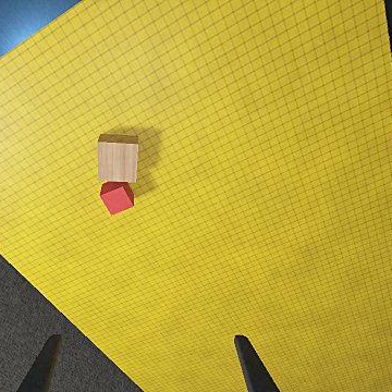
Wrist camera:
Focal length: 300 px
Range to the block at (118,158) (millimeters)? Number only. 389
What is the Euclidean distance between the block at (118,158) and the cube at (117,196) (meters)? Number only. 0.056
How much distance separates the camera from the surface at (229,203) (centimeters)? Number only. 49.2
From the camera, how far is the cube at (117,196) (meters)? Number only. 0.412
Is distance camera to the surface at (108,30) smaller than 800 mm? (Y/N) Y.
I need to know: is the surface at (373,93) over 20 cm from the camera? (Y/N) Y.
